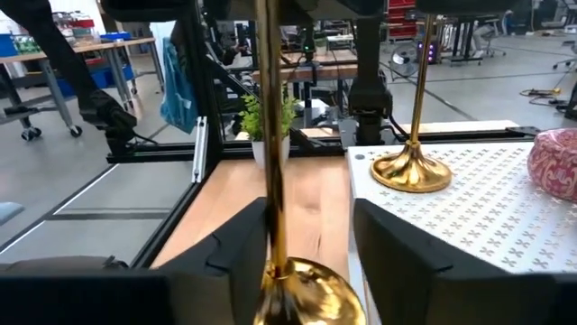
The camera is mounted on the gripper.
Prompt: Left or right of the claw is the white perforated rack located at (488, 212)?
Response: right

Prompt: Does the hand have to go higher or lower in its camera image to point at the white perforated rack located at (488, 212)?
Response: down

